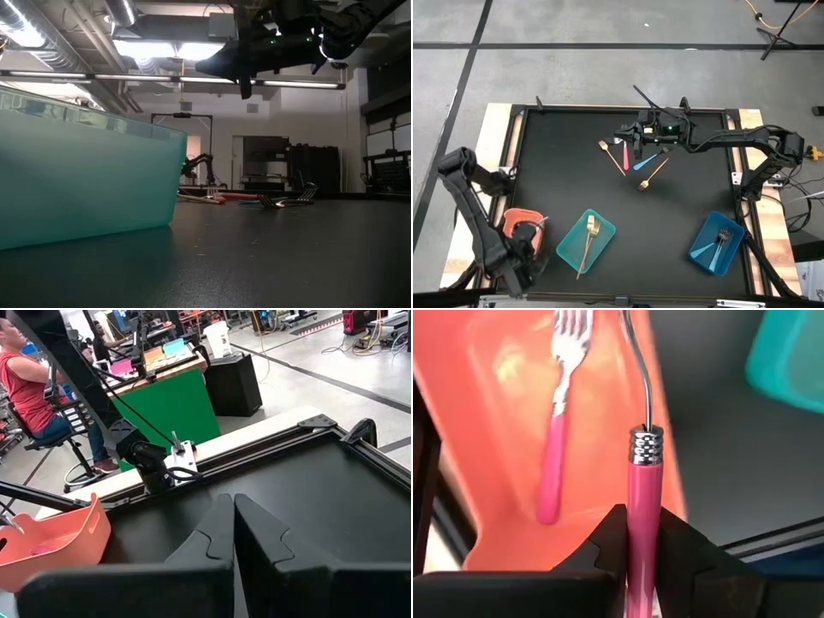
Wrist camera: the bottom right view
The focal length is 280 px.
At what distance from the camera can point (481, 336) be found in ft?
0.672

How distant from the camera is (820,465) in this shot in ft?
0.748

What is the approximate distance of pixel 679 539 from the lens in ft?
0.243

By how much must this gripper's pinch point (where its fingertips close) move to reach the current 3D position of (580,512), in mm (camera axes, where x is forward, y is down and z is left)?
(136, 23, 41)

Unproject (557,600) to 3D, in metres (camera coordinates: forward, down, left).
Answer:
(0.035, 0.018, 0.008)

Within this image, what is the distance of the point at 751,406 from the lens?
0.217 m

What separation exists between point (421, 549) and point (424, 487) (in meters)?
0.036

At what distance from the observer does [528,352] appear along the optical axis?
0.208 metres

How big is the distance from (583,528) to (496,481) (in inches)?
3.28

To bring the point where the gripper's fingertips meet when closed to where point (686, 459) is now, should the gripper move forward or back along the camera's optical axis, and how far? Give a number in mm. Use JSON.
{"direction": "forward", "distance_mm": 123}

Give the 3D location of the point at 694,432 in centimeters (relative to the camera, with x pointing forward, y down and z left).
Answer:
(22.6, -2.5, -6.1)

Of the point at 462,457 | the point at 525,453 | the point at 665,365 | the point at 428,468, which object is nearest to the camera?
the point at 428,468

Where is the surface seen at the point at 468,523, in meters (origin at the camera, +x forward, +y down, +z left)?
(0.266, 0.059, 0.148)

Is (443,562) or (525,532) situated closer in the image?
(525,532)

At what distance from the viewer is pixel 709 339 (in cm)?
20.3

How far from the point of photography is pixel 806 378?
0.203 metres

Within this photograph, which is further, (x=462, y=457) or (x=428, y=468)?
(x=462, y=457)

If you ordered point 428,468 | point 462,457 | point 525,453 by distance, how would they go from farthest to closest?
point 525,453
point 462,457
point 428,468

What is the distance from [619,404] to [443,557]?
0.227m

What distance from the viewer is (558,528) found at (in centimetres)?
24.5

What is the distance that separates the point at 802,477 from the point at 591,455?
17.5 centimetres

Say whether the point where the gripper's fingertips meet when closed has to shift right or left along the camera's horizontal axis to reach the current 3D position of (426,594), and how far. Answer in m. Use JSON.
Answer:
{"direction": "left", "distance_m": 0.031}

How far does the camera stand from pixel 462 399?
0.645 feet

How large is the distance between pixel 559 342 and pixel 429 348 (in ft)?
0.280

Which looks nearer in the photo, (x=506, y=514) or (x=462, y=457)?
(x=462, y=457)

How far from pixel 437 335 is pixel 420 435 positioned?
2.77 inches

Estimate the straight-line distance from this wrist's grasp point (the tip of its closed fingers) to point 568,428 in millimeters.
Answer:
132
